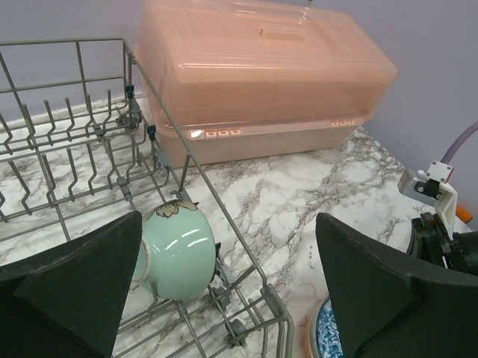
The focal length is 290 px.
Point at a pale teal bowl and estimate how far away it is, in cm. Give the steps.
Location: (176, 256)
Edge pixels: (169, 298), (186, 201)
Apparent span = √((186 - 169)² + (298 - 201)²) = 98 px
Actual span ≈ 10.6 cm
Depth = focal length · actual span / apparent span = 290 · 10.6 / 98 = 31.4 cm
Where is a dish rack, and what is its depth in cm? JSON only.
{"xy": [88, 143], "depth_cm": 46.0}
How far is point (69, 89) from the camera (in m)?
0.49
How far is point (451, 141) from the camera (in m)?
0.64
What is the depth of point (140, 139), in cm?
53.0
